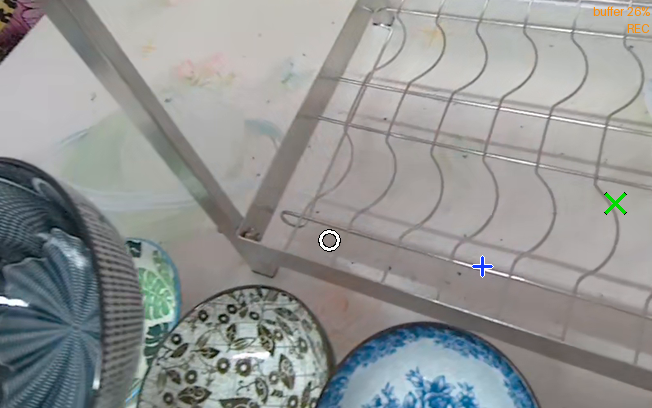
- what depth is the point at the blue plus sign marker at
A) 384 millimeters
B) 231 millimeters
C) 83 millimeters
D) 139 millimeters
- A
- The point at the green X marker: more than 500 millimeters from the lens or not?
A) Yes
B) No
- B
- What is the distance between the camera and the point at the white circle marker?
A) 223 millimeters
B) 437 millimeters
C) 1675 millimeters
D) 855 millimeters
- B
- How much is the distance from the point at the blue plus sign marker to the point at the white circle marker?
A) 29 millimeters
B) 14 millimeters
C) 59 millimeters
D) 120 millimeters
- D
